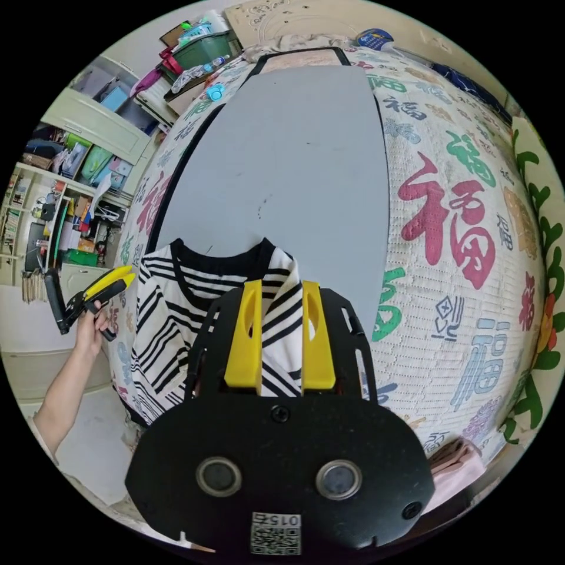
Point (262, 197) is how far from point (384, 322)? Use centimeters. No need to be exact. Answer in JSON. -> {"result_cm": 32}
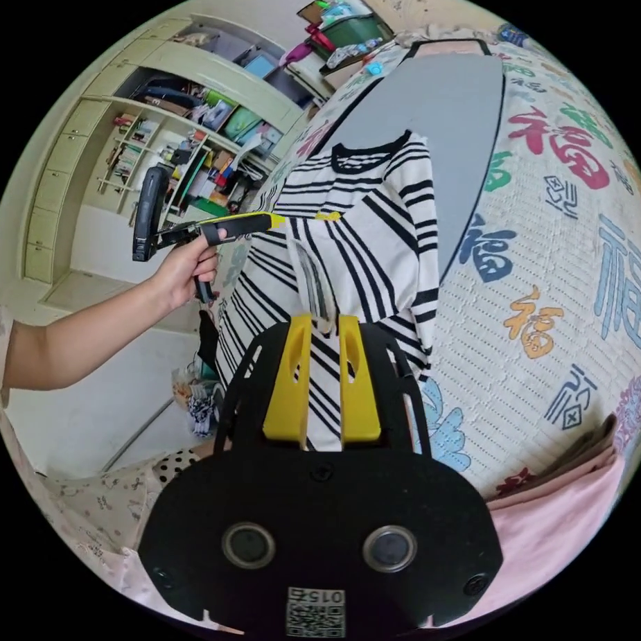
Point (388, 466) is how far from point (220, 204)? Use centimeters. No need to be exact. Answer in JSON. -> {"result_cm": 373}
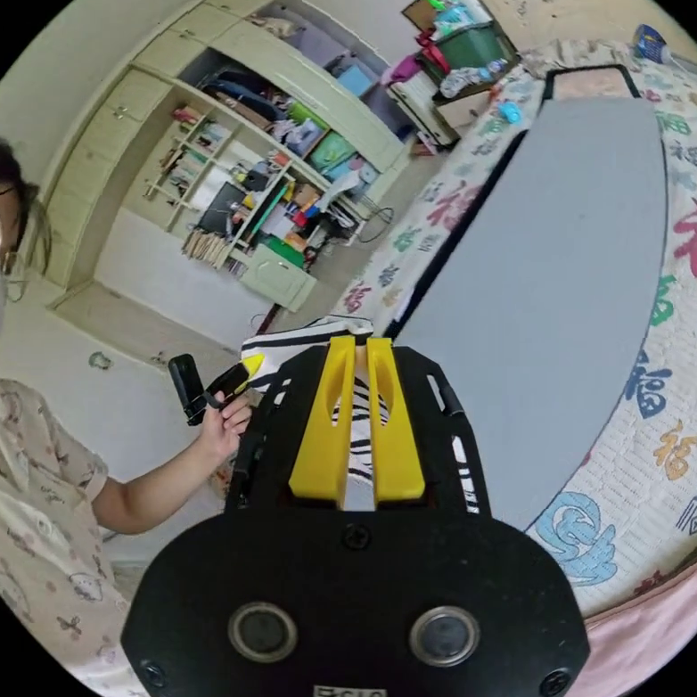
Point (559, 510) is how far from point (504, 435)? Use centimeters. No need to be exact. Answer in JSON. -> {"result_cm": 17}
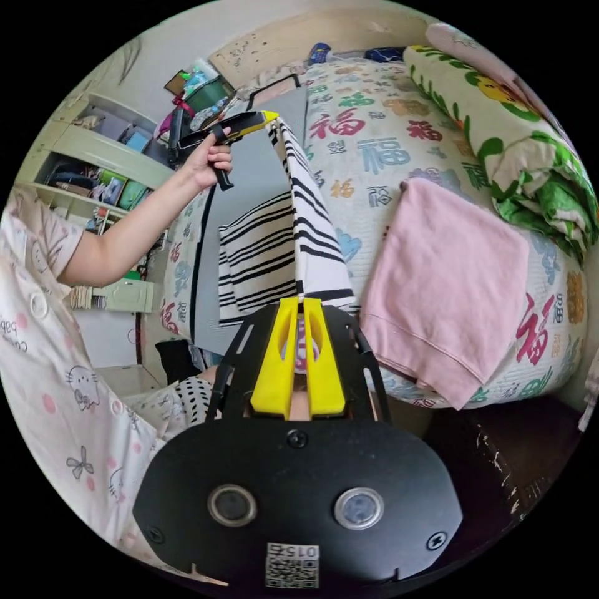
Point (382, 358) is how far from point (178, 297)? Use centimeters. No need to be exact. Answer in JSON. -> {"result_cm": 105}
